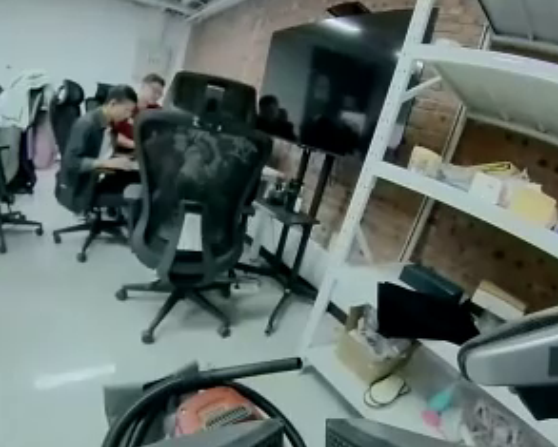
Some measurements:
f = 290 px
- Pick the farther one: the vacuum at 202,413 or pixel 84,278.
- Pixel 84,278, by depth.
- Guess how far pixel 138,145 is from the lens. Answer in feet.
- Roughly 3.5 feet from the viewpoint.
- I want to know how far pixel 107,360 is from the vacuum at 202,413. Answer in feet.
- ~2.8 feet
- camera to pixel 307,111 distance pls
Answer in feet.
- It's 5.4 feet away.
- Along the viewing direction, how far away is pixel 444,25, in feet?
- 4.7 feet or so.
- Which one is farther, camera-wise: pixel 381,225 or pixel 107,360?
- Pixel 381,225 is the farther one.
